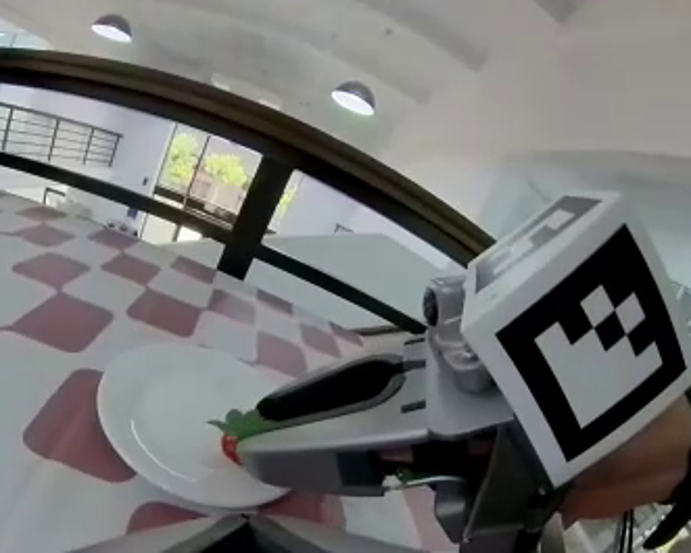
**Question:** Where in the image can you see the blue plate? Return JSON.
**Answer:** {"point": null}

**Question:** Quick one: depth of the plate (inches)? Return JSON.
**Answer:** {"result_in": 6.3}

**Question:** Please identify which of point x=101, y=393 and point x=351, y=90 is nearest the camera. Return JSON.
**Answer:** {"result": "point x=101, y=393"}

